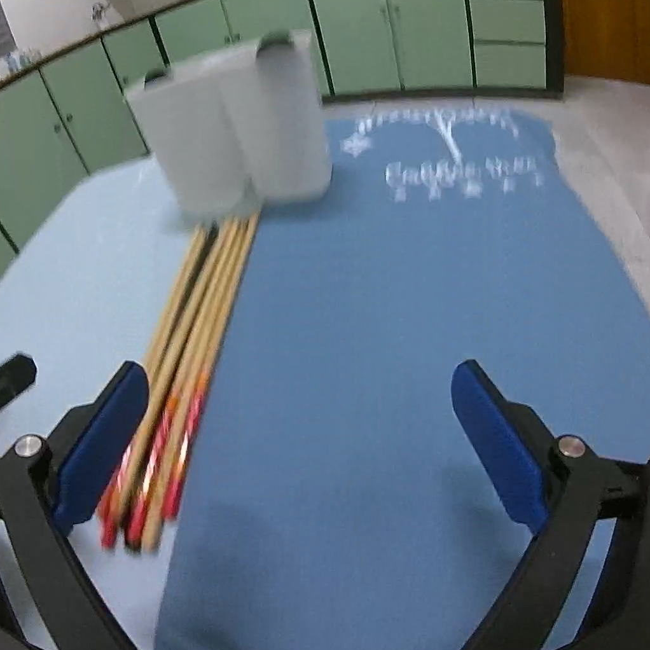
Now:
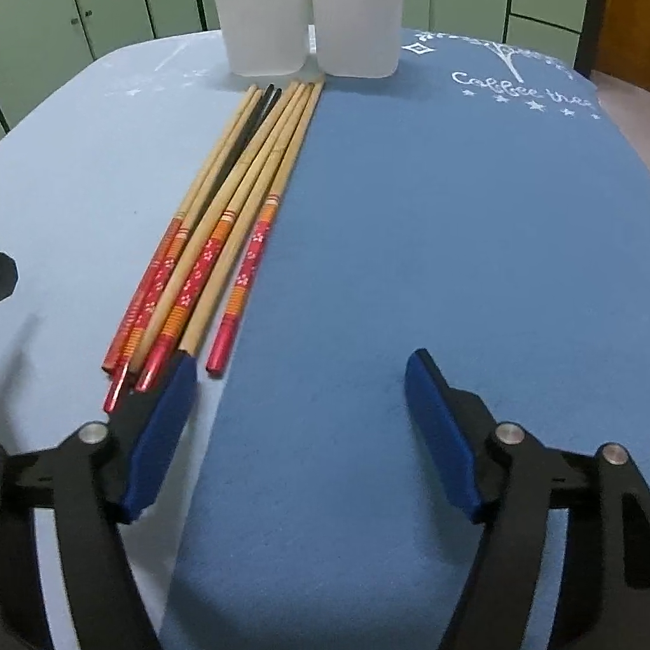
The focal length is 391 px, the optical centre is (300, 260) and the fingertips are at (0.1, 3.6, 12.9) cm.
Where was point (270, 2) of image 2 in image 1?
[198, 144]
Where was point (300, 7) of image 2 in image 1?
[227, 140]
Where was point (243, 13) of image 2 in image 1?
[179, 157]
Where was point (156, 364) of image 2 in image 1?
[141, 500]
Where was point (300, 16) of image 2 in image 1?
[229, 148]
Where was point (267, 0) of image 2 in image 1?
[195, 143]
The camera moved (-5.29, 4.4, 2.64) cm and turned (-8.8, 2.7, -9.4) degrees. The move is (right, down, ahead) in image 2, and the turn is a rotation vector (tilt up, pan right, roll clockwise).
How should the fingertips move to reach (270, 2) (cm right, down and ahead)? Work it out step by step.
Same point in image 1: (198, 144)
Lens distortion: large, but it mostly cancels out here
Corrected for the turn = (198, 144) rotated by (8.8, -2.7, 9.4) degrees = (198, 55)
Shift in x = 198 - 270 = -72 px
Pixels from centre = 198 - 300 = -102 px
Depth = (focal length * move right - pixels from centre * move ahead) / shift = (391 * (-5.29) - (-102) * 2.64) / (-72) = (-2068.39 - (-269.28)) / (-72) = -1799.11 / (-72) = 25.0 cm
Right of the camera: about -2.3 cm
Down from the camera: about -19.7 cm
From the fingertips = (right, down, depth) - fingertips = (-2.3, -19.7, 25.0) - (0.1, 3.6, 12.9) = (-2.4, -23.3, 12.1) cm
Between the fingers? no
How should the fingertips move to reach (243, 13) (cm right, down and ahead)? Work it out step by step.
Same point in image 1: (179, 157)
Lens distortion: large, but it mostly cancels out here
Corrected for the turn = (179, 157) rotated by (8.8, -2.7, 9.4) degrees = (176, 66)
Shift in x = 176 - 243 = -67 px
Pixels from centre = 176 - 300 = -124 px
Depth = (focal length * move right - pixels from centre * move ahead) / shift = (391 * (-5.29) - (-124) * 2.64) / (-67) = (-2068.39 - (-327.36)) / (-67) = -1741.03 / (-67) = 26.0 cm
Right of the camera: about -4.4 cm
Down from the camera: about -19.4 cm
From the fingertips = (right, down, depth) - fingertips = (-4.4, -19.4, 26.0) - (0.1, 3.6, 12.9) = (-4.5, -23.0, 13.1) cm
Between the fingers? no
